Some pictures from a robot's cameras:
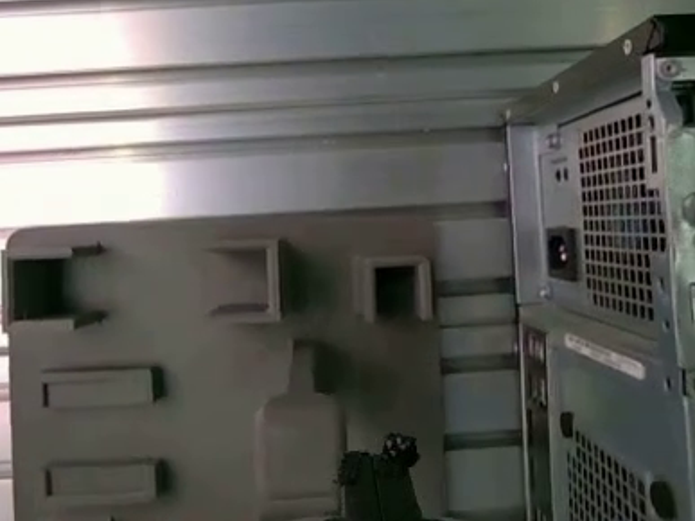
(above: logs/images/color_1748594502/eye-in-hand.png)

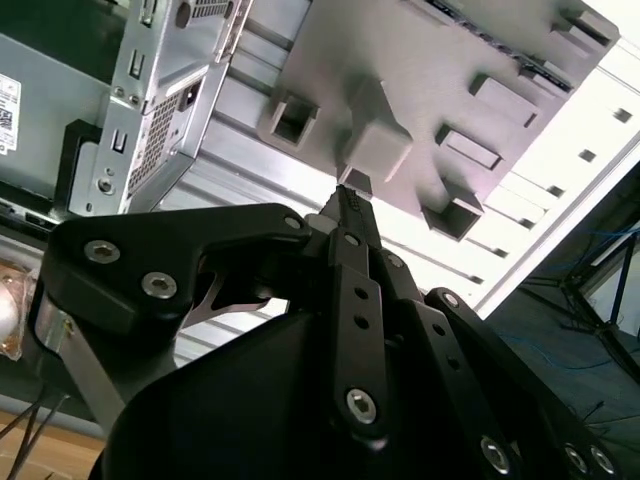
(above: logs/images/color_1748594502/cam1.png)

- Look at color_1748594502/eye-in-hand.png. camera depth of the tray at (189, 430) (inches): 14.3
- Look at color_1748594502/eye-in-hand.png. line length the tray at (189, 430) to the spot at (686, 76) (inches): 10.8
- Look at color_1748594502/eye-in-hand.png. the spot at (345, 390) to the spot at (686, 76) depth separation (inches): 6.3
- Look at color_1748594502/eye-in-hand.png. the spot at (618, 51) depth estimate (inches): 8.9
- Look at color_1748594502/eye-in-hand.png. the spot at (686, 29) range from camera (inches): 8.0
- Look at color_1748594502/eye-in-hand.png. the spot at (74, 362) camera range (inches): 14.1
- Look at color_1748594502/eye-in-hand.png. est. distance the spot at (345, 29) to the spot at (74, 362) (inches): 8.6
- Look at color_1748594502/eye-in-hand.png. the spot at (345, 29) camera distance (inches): 14.3
